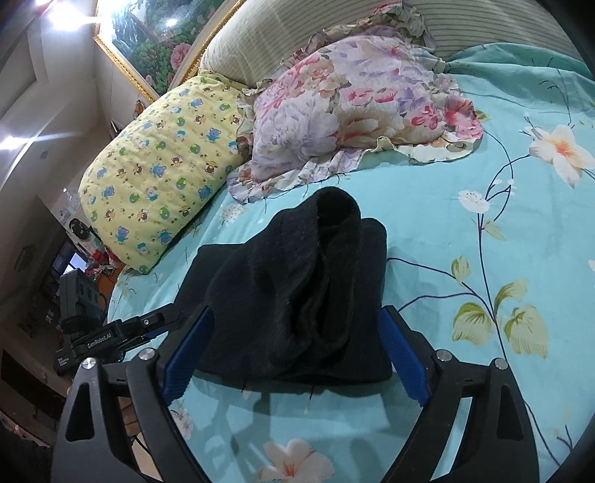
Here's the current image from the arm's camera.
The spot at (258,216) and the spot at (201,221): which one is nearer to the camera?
The spot at (258,216)
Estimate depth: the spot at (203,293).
22.6 centimeters
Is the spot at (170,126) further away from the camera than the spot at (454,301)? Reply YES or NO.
YES
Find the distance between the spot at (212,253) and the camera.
25.6 centimeters
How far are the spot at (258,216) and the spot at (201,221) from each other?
20.2 centimeters
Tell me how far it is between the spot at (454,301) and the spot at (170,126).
62.2 centimeters
